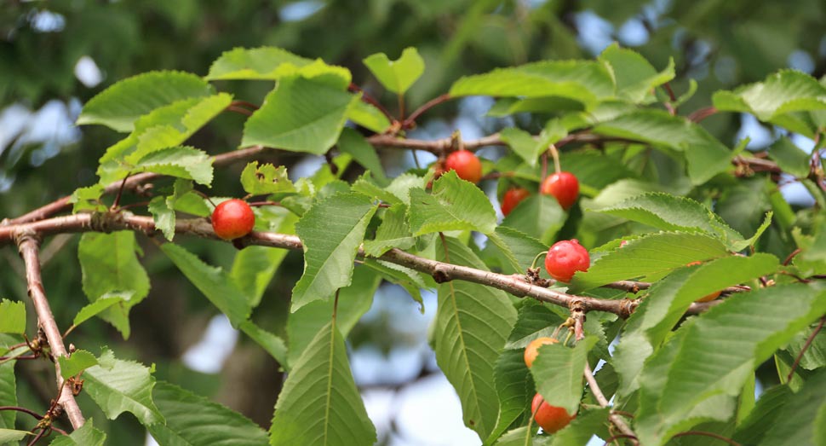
The green leaf at column 470, row 338 — real length?
Answer:
8.0 cm.
Need the farther of the cherry tree branch at column 47, row 320 and the sunlit leaf at column 140, row 97 from the camera.
Answer:
The sunlit leaf.
Please tell me the depth of the green leaf at column 470, row 338 as seen from the camera.
Answer:
53.6 cm.
